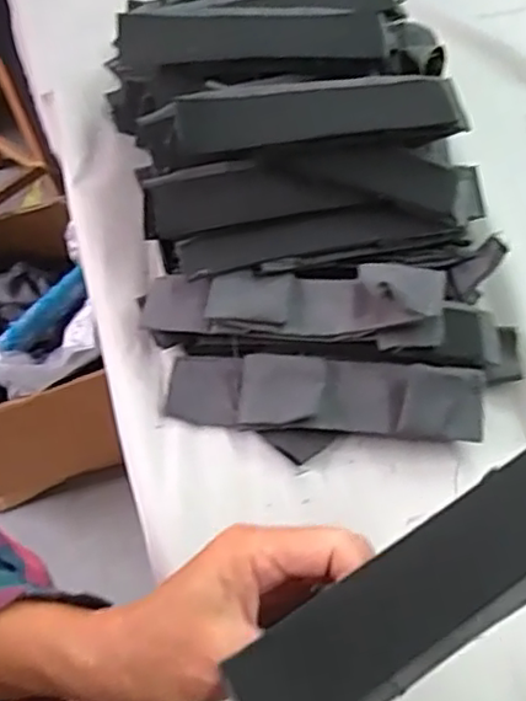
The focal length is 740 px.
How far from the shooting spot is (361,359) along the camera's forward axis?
18.73 inches

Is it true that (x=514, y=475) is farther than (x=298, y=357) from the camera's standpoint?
No

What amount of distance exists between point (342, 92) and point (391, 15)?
113 millimetres

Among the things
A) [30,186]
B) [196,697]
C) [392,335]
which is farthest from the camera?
[30,186]

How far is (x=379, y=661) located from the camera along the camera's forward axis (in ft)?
0.940

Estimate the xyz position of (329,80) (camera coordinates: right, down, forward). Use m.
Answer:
(0.045, -0.182, 0.486)

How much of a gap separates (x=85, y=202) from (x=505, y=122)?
1.253 ft

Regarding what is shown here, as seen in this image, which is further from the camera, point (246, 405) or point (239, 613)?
point (246, 405)

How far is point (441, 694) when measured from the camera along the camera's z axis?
0.386 metres

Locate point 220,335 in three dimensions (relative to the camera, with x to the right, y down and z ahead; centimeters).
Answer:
(-2.7, -1.0, 47.8)

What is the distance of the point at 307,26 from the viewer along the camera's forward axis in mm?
502

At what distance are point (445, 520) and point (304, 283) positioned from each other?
0.729ft

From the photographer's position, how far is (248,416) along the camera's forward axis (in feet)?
1.526

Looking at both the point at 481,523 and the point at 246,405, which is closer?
the point at 481,523

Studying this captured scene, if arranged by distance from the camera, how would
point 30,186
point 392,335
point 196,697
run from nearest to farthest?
1. point 196,697
2. point 392,335
3. point 30,186

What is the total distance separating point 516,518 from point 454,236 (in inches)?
9.89

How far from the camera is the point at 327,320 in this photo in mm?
466

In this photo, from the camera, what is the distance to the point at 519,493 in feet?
0.998

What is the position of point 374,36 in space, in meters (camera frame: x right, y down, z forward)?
(0.077, -0.217, 0.495)

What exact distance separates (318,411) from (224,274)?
0.108 m

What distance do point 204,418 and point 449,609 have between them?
224 mm

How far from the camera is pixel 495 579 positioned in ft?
0.963

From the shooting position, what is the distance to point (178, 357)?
499mm
